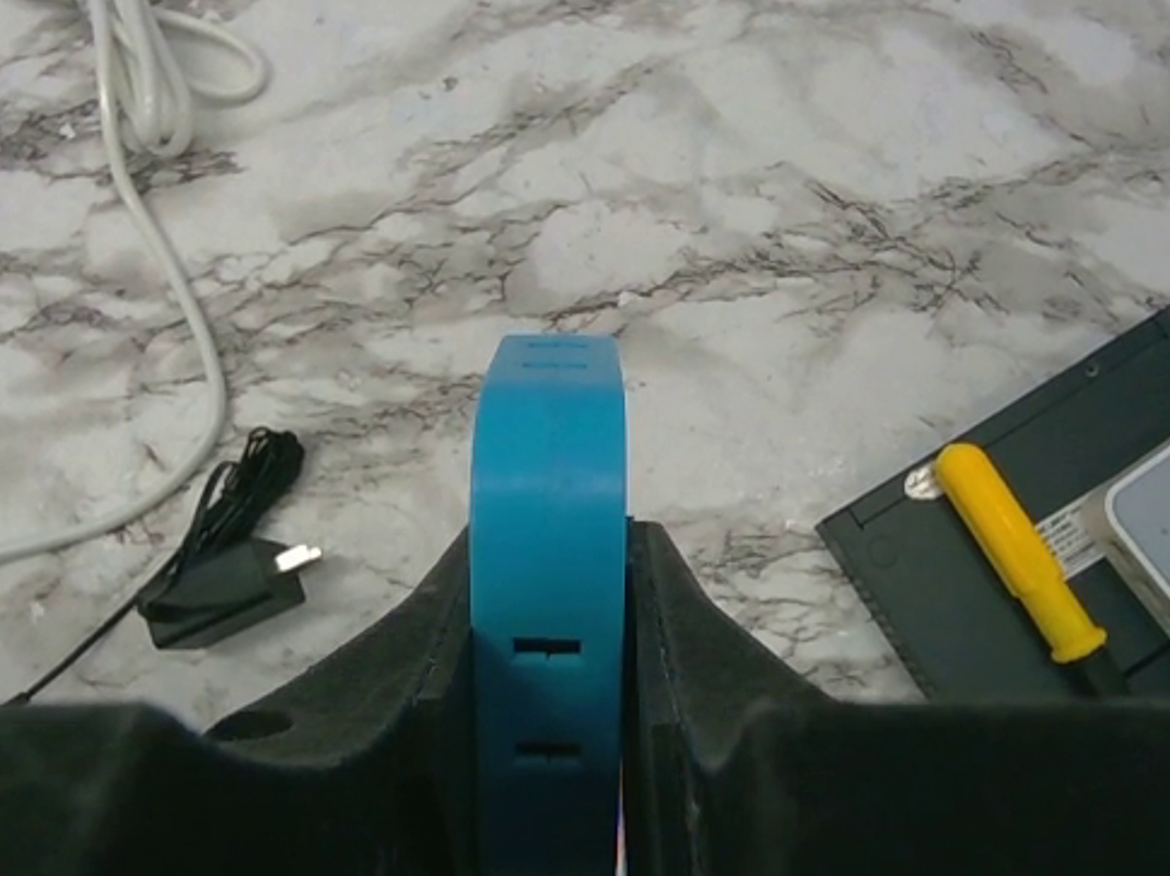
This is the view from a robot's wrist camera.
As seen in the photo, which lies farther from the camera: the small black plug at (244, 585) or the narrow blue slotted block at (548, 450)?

small black plug

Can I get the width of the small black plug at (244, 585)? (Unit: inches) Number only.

1.2

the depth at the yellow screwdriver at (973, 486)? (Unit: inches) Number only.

13.1

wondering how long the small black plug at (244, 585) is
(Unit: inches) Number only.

2.6

